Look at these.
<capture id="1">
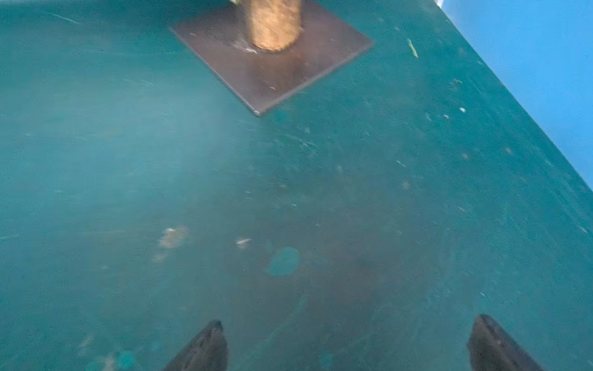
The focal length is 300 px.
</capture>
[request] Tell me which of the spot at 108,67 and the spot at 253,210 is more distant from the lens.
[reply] spot at 108,67
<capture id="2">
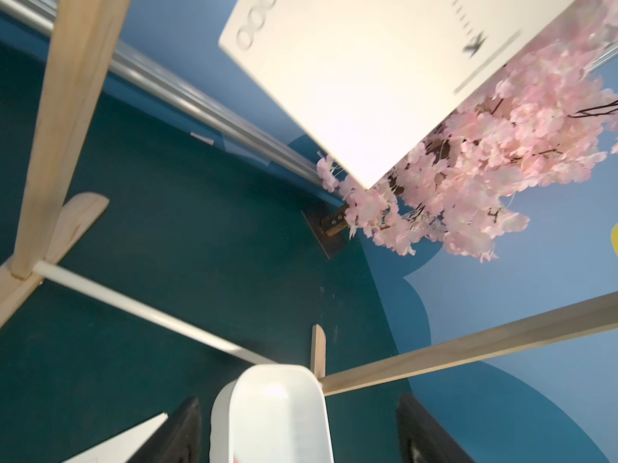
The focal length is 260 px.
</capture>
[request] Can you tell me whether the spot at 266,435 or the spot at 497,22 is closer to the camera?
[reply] spot at 497,22
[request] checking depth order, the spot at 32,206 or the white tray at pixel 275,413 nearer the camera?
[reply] spot at 32,206
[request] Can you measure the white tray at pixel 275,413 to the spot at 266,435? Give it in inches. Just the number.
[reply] 1.1
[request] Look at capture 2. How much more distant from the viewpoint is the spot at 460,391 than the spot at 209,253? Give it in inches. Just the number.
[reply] 10.5
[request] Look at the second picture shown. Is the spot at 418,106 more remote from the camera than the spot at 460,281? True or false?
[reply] False
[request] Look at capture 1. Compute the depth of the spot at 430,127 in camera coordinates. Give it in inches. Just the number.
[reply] 10.0
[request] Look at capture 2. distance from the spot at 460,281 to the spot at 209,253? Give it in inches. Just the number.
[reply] 25.3
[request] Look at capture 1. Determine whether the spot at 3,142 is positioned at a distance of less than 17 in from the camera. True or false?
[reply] True
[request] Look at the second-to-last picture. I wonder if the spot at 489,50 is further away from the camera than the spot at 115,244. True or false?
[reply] True
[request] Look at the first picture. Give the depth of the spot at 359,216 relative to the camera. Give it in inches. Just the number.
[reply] 8.3
